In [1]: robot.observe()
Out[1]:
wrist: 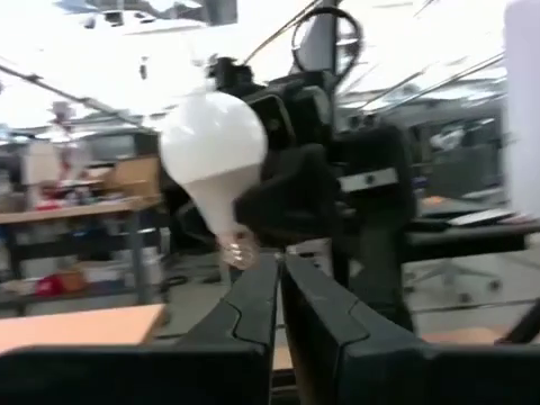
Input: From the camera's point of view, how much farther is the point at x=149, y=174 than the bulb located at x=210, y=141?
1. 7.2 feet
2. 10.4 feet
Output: 1
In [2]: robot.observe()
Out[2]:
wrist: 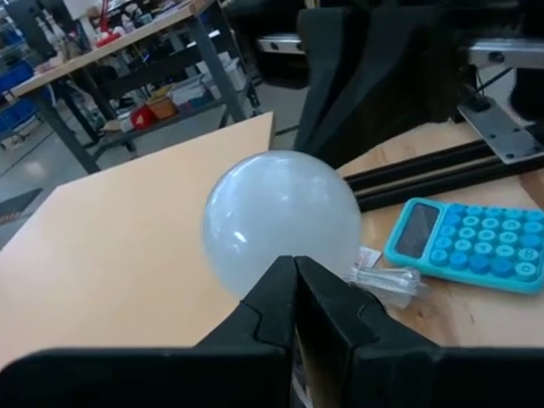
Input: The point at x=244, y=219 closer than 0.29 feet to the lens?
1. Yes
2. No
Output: 2
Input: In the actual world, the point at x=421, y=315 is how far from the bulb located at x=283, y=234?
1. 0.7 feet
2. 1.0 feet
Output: 2
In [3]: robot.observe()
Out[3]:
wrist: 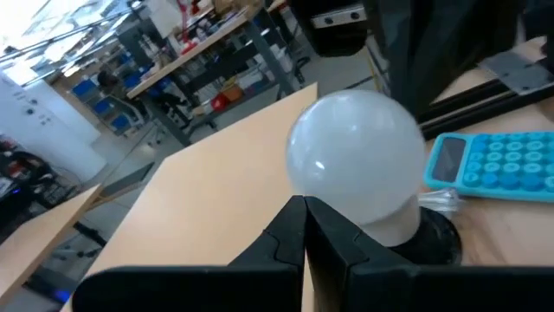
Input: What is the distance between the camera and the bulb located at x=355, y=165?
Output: 0.4 feet
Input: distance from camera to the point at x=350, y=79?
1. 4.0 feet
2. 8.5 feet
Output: 2
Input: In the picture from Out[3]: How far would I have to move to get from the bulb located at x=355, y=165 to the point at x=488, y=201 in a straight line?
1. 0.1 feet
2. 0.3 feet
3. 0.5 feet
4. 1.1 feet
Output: 4
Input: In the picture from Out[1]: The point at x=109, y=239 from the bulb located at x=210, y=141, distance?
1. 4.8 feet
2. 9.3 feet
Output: 2
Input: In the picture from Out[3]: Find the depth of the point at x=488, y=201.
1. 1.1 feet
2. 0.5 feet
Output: 1
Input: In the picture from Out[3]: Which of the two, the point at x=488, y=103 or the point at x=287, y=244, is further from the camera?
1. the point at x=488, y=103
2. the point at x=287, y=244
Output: 1
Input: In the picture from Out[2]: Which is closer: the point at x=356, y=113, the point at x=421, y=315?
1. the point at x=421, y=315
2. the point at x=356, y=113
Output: 2
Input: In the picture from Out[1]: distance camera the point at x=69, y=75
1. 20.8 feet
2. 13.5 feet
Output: 2
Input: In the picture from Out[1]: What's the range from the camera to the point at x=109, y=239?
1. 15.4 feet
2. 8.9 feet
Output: 2
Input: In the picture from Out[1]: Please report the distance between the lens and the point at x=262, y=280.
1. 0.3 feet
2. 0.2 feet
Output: 1
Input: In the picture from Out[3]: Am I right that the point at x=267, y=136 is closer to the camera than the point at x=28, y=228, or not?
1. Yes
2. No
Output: 1
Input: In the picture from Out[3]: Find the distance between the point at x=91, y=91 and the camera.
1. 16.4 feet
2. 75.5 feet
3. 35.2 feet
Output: 1
